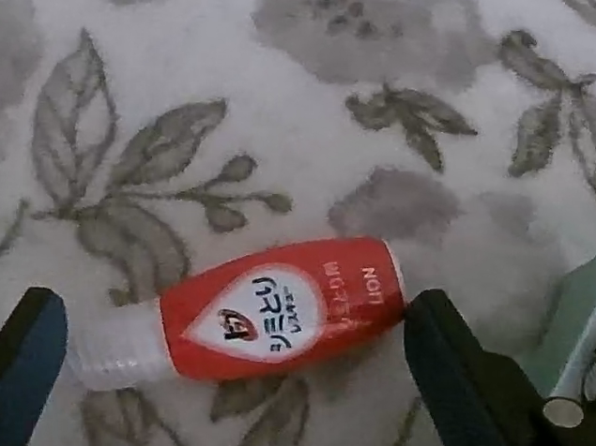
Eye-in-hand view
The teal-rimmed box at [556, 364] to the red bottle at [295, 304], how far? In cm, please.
5.9
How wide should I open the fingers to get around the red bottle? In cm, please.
2.5
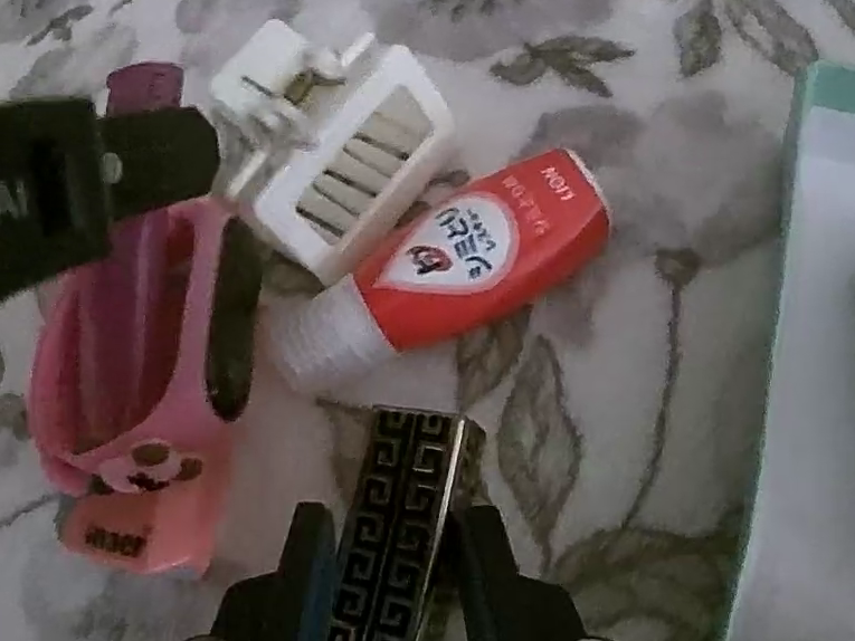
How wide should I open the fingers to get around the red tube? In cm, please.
2.5
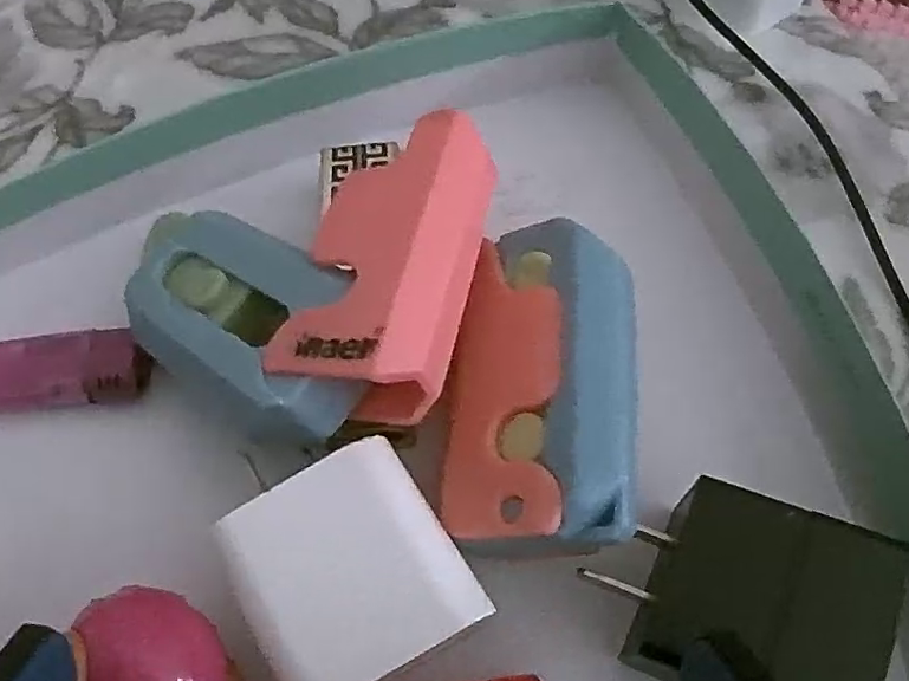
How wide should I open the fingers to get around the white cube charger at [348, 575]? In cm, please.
4.0
